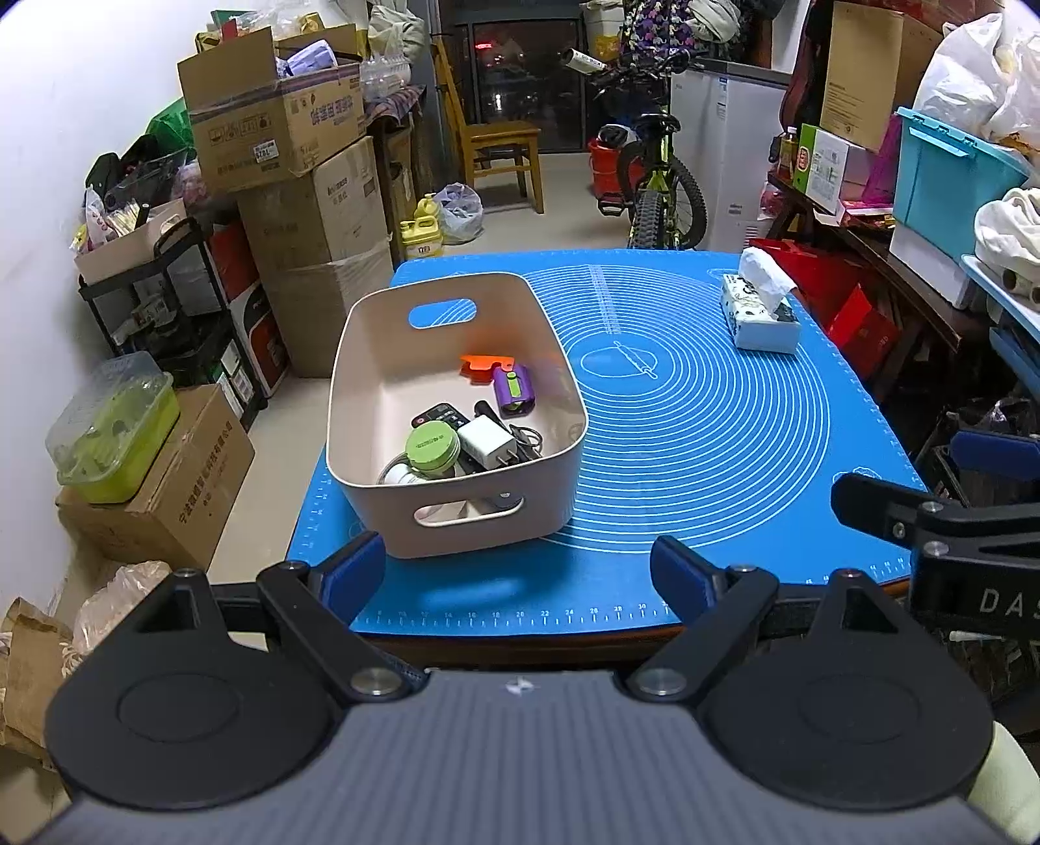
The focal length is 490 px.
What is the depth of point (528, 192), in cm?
246.9
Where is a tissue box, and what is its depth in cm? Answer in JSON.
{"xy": [760, 329], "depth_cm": 58.0}
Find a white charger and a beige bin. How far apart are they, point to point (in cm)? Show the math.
White charger: pixel (485, 441), depth: about 44.0 cm
Beige bin: pixel (395, 371), depth: about 57.9 cm
Offset in the image plane: about 14.8 cm
Depth offset = 57.9 - 44.0 = 13.9 cm
Straight-line distance = sqrt(offset in the image plane^2 + depth offset^2) = sqrt(14.8^2 + 13.9^2) = 20.3 cm
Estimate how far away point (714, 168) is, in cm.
152.9
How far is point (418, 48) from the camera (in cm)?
153.2
